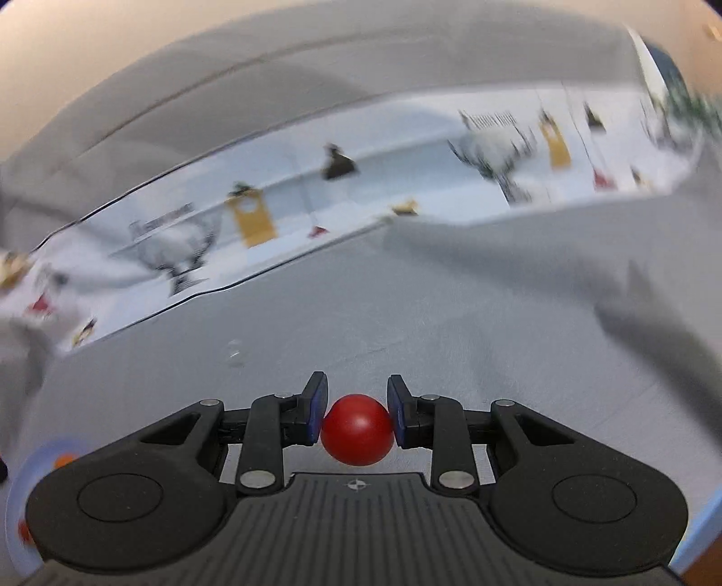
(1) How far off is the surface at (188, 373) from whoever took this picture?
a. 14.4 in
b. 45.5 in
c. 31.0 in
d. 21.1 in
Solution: a.
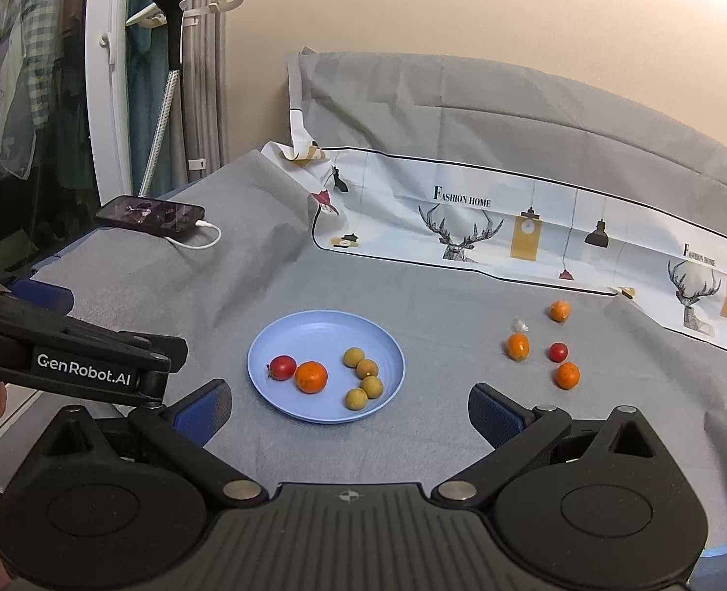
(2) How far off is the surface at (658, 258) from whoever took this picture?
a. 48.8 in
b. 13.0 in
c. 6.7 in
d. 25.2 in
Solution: d.
